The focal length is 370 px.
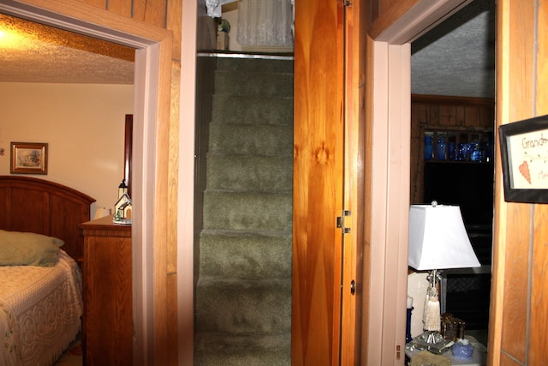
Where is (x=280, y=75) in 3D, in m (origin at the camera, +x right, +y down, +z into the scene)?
(0.06, -0.95, 3.28)

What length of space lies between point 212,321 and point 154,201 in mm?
1012

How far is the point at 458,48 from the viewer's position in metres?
2.72

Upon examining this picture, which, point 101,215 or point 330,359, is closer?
point 330,359

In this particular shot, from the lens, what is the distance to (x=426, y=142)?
14.7 feet

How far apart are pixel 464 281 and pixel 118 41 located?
4097mm

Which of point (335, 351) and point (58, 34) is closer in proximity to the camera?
point (335, 351)

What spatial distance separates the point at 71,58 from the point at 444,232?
319cm

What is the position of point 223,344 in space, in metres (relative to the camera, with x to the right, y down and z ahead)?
(-0.29, 0.93, 2.13)

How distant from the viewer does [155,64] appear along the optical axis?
1.50 m

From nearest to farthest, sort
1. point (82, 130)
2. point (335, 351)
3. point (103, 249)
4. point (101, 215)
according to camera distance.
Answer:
1. point (335, 351)
2. point (103, 249)
3. point (101, 215)
4. point (82, 130)

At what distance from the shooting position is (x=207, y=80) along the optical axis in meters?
2.65

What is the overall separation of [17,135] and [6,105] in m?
0.32

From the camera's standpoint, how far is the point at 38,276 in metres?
2.81

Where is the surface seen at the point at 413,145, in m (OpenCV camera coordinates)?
(1.67, -0.45, 4.43)

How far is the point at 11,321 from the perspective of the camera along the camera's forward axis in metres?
2.25

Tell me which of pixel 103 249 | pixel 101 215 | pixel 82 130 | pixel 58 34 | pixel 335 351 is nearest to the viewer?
pixel 335 351

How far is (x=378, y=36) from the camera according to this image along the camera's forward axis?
138cm

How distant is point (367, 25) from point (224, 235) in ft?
4.99

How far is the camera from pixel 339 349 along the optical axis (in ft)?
4.70

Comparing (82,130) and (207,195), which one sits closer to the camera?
(207,195)

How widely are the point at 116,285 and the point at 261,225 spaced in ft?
3.36

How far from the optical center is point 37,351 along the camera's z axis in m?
2.49
